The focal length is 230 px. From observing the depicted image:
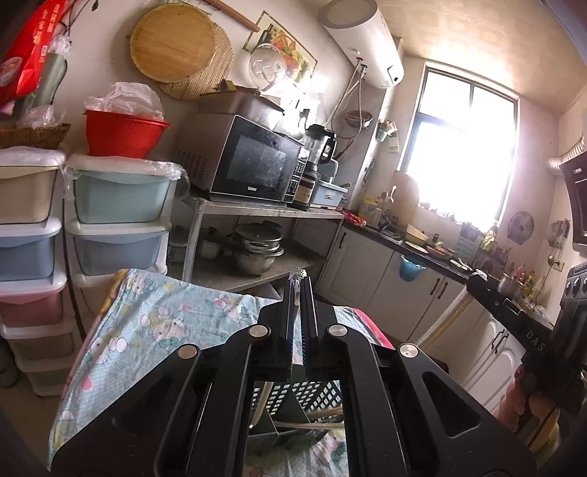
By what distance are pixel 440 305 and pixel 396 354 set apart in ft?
5.184

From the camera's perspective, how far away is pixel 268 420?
21.2 cm

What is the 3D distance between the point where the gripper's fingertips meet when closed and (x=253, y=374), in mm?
69

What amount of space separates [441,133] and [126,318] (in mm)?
2535

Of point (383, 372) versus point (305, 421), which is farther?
point (305, 421)

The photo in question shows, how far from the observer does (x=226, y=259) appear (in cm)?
107.4

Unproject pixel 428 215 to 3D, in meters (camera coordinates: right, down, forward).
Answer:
(1.197, -0.161, 1.744)

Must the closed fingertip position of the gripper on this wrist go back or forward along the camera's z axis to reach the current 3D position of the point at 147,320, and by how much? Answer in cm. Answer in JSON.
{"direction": "forward", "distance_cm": 26.3}

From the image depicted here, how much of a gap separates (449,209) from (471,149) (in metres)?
0.675

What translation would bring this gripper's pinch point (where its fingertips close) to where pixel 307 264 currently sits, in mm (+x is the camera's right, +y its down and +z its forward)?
(97, 158, 1311)

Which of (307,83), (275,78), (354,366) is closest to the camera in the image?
(354,366)

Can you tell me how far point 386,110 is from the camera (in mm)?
1725

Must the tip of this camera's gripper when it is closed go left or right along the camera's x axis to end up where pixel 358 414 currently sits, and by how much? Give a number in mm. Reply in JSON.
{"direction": "right", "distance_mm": 16}

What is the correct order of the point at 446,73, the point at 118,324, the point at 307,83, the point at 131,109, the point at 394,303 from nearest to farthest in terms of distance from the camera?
the point at 118,324 → the point at 131,109 → the point at 307,83 → the point at 394,303 → the point at 446,73

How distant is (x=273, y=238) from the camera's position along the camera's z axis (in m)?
1.033

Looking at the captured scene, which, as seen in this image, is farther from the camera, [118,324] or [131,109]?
[131,109]

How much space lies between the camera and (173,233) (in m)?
0.900

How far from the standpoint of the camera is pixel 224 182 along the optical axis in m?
0.685

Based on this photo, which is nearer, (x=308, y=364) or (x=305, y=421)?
(x=308, y=364)

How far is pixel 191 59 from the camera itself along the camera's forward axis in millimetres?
624

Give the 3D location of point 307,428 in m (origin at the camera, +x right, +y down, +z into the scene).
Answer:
(0.018, 0.241, 0.204)

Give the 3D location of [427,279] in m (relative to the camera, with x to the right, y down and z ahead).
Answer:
(0.892, 0.297, 1.290)

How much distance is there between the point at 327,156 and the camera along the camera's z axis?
3.746 ft

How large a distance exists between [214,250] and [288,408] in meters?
0.865

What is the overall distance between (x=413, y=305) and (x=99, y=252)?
1.678m

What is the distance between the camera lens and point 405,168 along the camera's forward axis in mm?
1918

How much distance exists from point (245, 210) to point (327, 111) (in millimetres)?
1216
